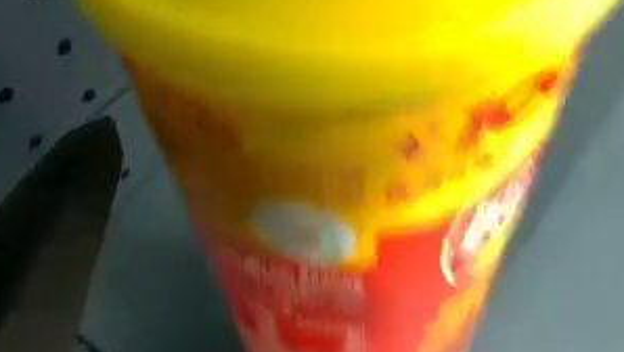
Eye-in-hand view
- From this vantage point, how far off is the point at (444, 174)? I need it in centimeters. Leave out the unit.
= 8.7
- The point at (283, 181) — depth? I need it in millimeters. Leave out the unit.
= 89
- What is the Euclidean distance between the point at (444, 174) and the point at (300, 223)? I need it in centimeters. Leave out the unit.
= 2.2
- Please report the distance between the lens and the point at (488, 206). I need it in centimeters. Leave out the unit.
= 10.1
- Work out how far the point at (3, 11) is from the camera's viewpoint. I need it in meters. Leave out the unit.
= 0.216
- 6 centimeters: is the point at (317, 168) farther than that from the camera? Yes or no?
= Yes
